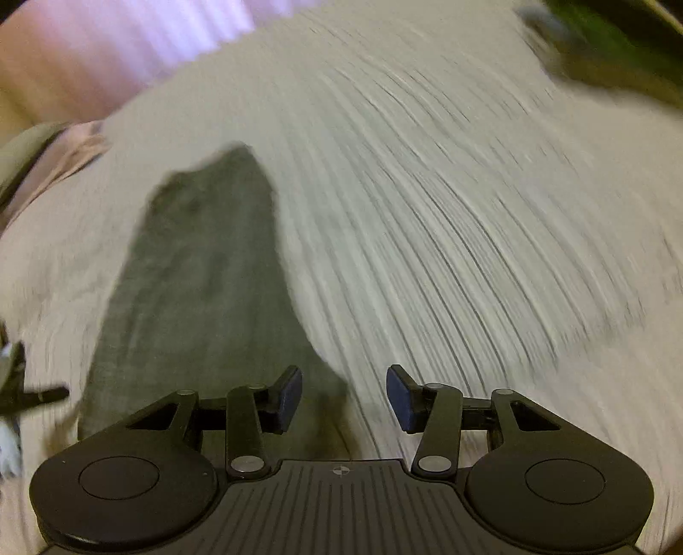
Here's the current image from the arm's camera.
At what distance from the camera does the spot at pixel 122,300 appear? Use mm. 302 mm
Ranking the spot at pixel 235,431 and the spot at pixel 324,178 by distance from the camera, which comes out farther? The spot at pixel 324,178
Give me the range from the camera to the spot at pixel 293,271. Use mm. 259 mm
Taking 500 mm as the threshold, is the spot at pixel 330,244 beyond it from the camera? No
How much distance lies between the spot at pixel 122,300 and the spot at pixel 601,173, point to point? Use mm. 522 mm
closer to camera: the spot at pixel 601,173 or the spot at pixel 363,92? The spot at pixel 601,173
